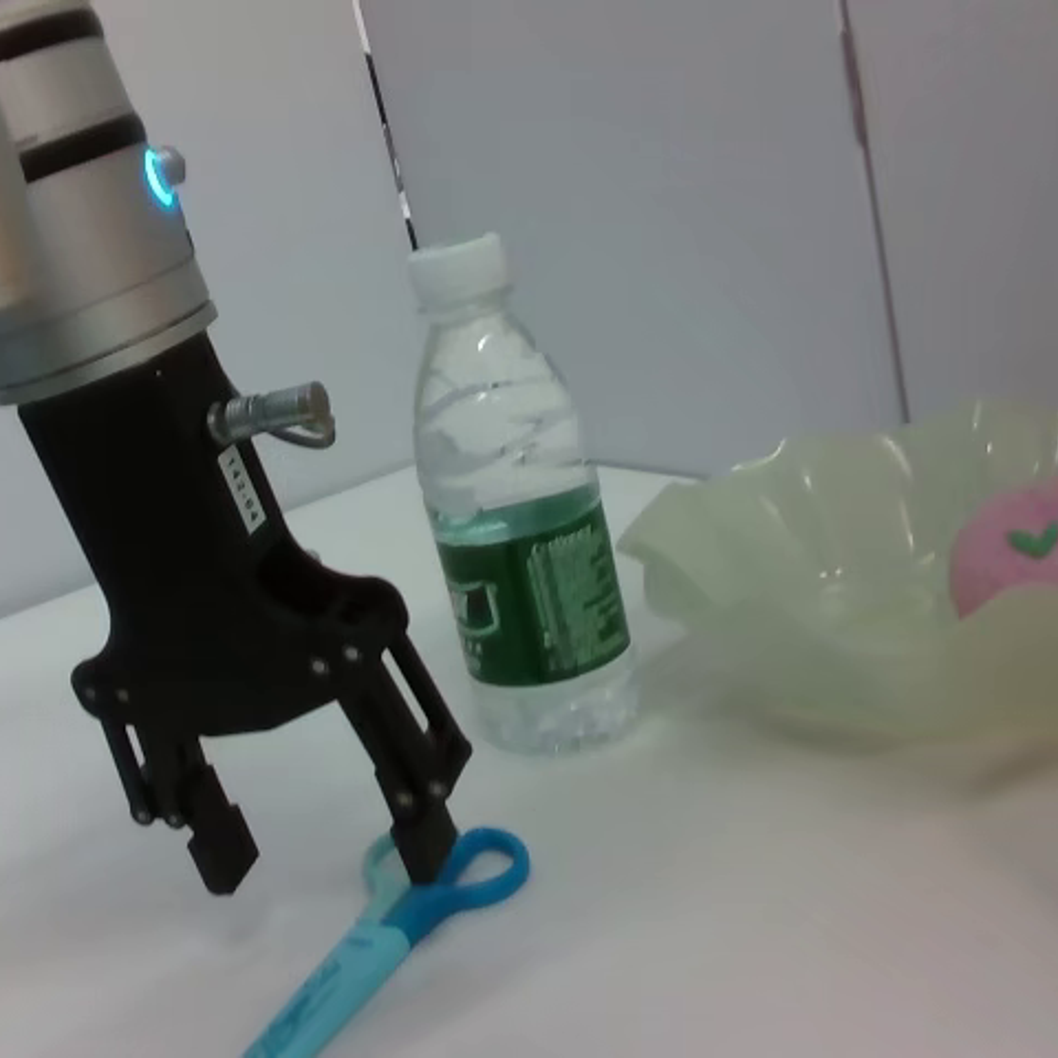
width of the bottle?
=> 5.8 centimetres
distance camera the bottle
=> 43.5 centimetres
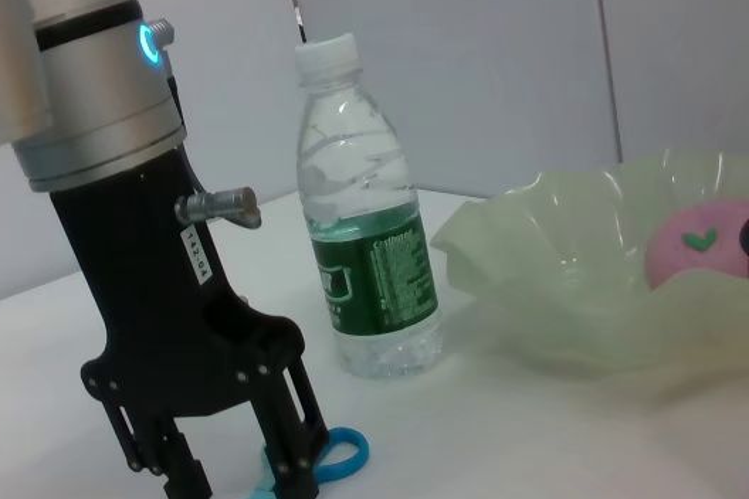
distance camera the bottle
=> 42.5 centimetres
